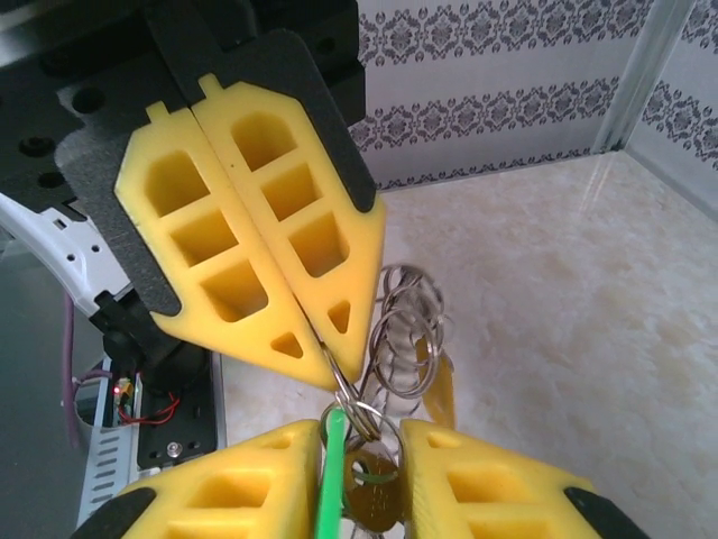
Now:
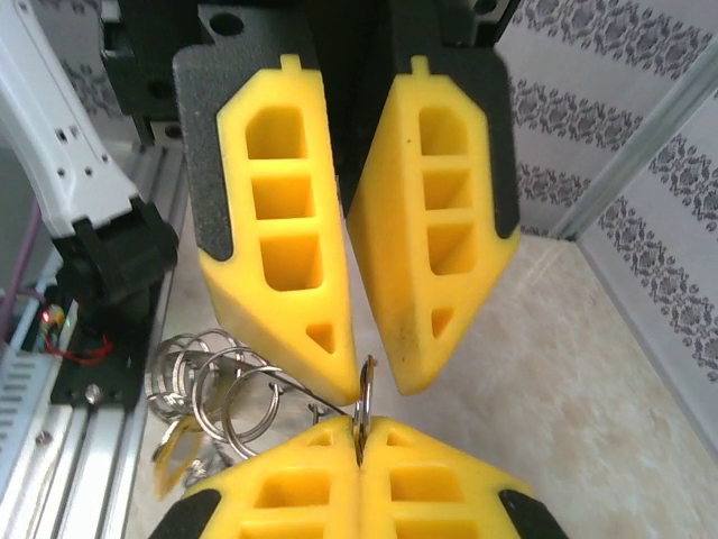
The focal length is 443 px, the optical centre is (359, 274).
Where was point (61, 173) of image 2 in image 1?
[71, 258]
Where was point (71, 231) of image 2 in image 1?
[97, 308]
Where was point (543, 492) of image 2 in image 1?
[658, 428]
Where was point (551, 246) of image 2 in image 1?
[597, 163]
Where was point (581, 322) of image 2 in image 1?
[654, 232]
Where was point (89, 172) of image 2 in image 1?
[96, 249]
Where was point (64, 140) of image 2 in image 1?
[64, 227]
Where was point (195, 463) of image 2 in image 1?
hidden
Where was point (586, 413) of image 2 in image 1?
[687, 329]
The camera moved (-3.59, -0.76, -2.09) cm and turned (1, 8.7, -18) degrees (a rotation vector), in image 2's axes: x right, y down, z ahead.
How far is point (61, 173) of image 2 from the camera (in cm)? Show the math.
Same point in image 1: (71, 258)
Lens distortion: small
With the camera's turn undone = (71, 258) rotated by (-1, -8.7, 18) degrees = (-13, 154)
Shift in x = -13 - 61 = -74 px
Pixels from centre = -13 - 359 = -372 px
Depth = (focal length * move right - pixels from centre * move ahead) / shift = (443 * (-3.59) - (-372) * (-2.09)) / (-74) = (-1590.37 - 777.48) / (-74) = -2367.85 / (-74) = 32.0 cm
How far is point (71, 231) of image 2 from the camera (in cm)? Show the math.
Same point in image 1: (97, 308)
Lens distortion: small
With the camera's turn undone = (97, 308) rotated by (-1, -8.7, 18) degrees = (-1, 217)
Shift in x = -1 - 71 = -72 px
Pixels from centre = -1 - 359 = -360 px
Depth = (focal length * move right - pixels from centre * move ahead) / shift = (443 * (-3.59) - (-360) * (-2.09)) / (-72) = (-1590.37 - 752.4) / (-72) = -2342.77 / (-72) = 32.5 cm
